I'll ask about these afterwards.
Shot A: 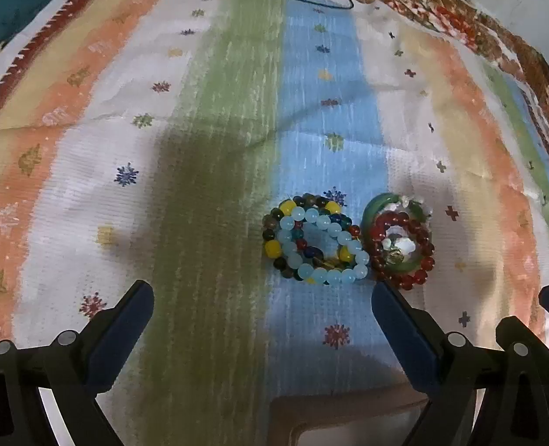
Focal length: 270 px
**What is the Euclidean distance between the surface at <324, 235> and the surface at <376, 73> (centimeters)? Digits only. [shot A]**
26

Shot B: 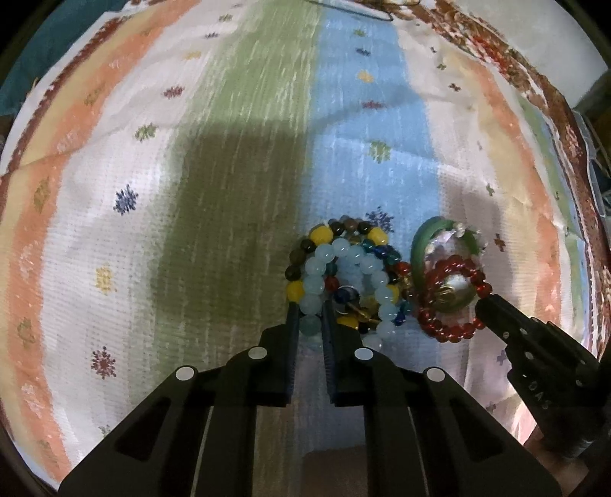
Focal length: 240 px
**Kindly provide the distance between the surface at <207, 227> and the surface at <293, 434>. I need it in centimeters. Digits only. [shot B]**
14

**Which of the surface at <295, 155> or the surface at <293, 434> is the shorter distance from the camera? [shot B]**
surface at <293, 434>

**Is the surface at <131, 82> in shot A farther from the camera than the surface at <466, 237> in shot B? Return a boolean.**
True

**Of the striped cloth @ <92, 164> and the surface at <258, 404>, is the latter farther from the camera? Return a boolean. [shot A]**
False

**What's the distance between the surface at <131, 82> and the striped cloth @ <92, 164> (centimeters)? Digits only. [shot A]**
11

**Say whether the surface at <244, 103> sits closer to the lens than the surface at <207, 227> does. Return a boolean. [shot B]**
False

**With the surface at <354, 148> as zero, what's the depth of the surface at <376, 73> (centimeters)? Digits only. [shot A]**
6

